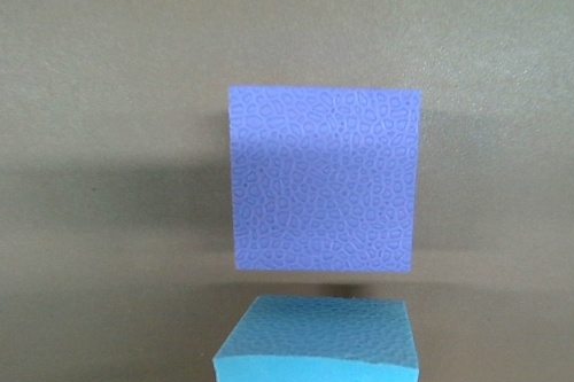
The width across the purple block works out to 2 inches.
